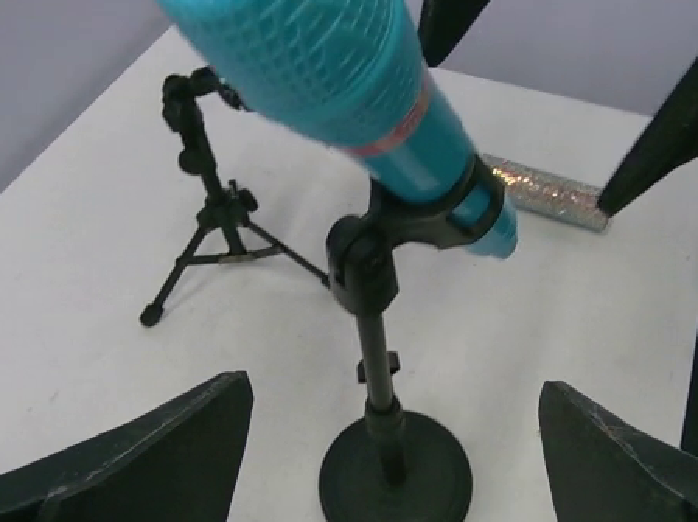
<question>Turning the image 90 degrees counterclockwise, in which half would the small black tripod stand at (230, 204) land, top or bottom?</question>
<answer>bottom</answer>
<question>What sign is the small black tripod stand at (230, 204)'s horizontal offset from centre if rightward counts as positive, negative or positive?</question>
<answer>negative</answer>
